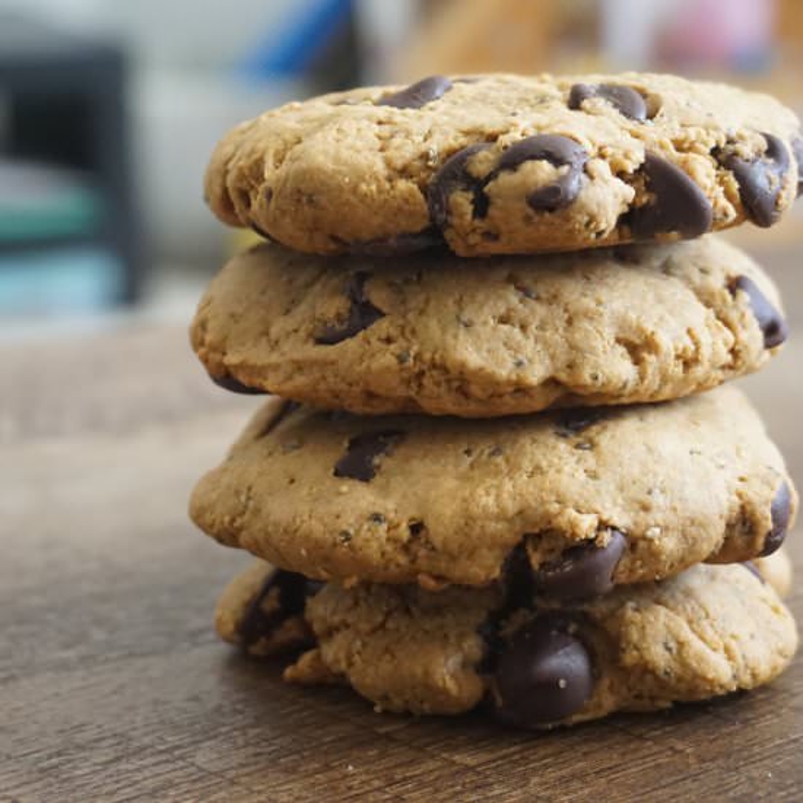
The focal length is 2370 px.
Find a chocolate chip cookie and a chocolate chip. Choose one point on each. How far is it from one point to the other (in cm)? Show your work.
Chocolate chip cookie: at (489, 329), depth ≈ 26.1 cm
Chocolate chip: at (543, 675), depth ≈ 26.6 cm
Offset in the image plane ≈ 3.9 cm
Depth offset = 26.6 - 26.1 = 0.5 cm
Total distance = √(offset in the image plane² + depth offset²) = √(3.9² + 0.5²) = 3.9 cm
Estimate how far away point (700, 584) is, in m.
0.279
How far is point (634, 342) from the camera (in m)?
0.263
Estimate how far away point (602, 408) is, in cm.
27.2
